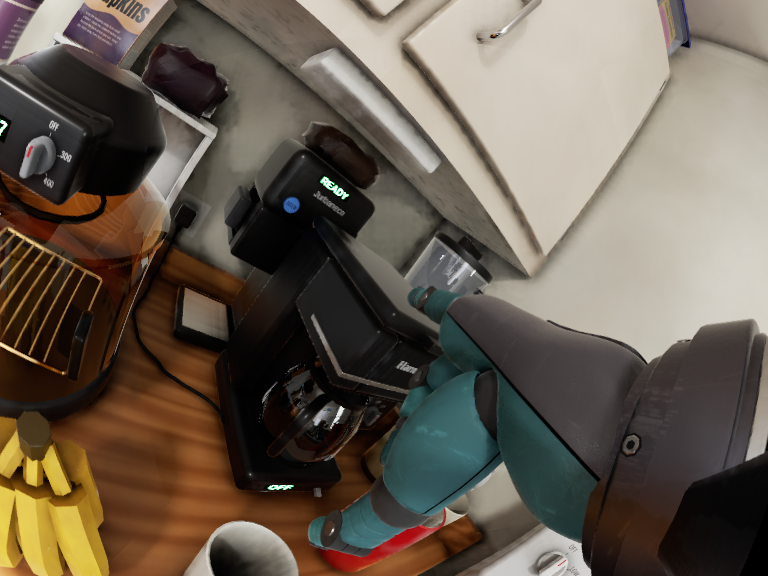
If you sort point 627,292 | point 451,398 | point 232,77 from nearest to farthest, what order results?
point 451,398, point 232,77, point 627,292

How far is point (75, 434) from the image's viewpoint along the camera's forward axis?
20.6cm

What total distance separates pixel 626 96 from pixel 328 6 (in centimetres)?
58.2

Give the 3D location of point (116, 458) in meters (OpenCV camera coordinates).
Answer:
(-0.300, 0.191, 0.232)

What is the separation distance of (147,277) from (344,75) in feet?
1.75

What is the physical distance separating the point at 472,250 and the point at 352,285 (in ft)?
1.10

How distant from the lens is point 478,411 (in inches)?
2.95

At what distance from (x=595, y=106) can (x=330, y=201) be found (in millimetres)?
481

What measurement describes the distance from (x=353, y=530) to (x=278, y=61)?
0.64 meters

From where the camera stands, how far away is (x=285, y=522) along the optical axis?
33.3 cm

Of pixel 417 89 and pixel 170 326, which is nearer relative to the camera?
pixel 417 89

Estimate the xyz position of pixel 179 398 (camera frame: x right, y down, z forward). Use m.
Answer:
(-0.297, 0.161, 0.379)

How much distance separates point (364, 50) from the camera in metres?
0.25

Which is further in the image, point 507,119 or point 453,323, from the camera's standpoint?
point 507,119

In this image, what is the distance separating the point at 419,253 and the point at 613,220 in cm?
49.5

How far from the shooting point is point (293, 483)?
364 mm

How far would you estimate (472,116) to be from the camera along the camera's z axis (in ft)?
1.06

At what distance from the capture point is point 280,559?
19.5cm

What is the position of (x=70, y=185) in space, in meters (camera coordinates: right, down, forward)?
(-0.208, -0.068, 0.131)

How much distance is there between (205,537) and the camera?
238 mm

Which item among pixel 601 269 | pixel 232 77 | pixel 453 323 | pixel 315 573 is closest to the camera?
pixel 453 323

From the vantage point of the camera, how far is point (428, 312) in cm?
16.2

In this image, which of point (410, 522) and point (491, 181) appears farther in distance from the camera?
point (491, 181)
